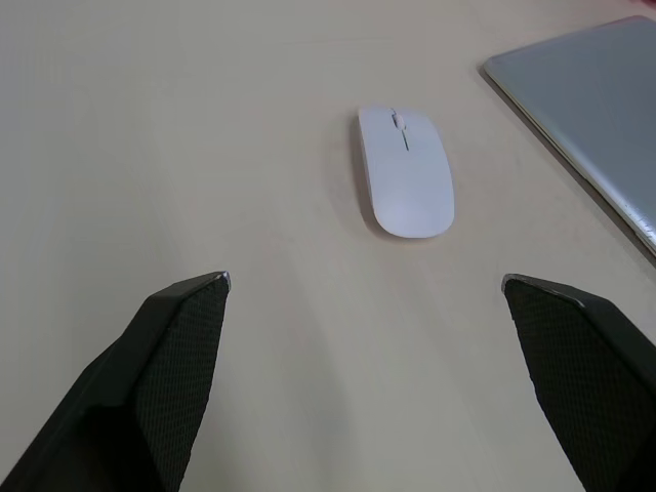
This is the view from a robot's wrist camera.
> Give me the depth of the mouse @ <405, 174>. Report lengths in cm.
25.9 centimetres.
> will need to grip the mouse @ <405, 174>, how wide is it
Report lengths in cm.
5.7 centimetres.
